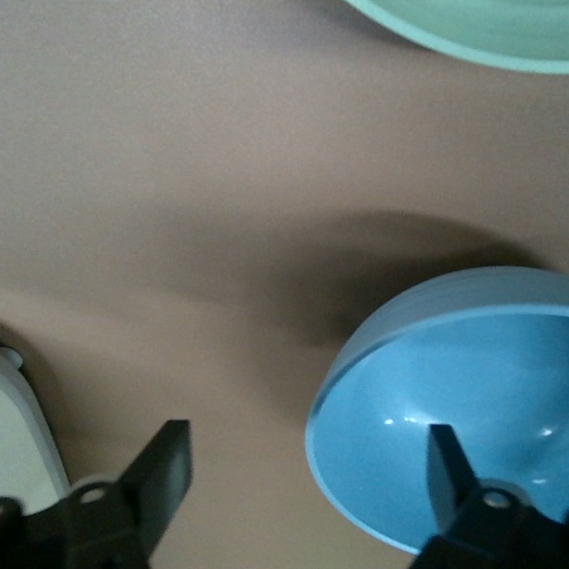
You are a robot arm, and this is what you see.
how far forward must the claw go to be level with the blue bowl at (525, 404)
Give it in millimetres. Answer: 47 millimetres
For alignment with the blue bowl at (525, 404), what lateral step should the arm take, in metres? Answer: Right by 0.091 metres
